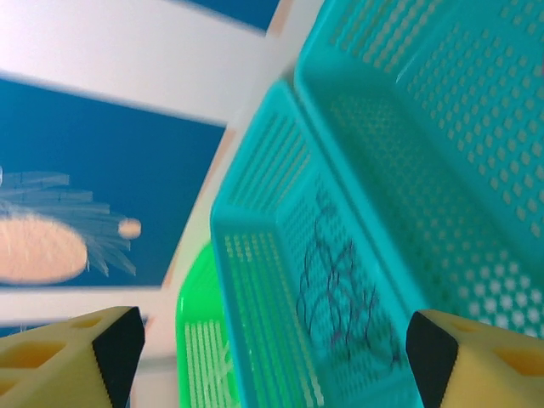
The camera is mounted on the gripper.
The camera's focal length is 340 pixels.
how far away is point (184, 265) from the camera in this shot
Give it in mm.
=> 653
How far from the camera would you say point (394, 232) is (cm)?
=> 22.4
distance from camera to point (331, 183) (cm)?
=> 27.4
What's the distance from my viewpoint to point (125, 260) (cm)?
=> 59.4
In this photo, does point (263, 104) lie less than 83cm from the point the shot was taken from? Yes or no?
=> Yes.
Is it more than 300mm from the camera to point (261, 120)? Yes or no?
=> Yes.
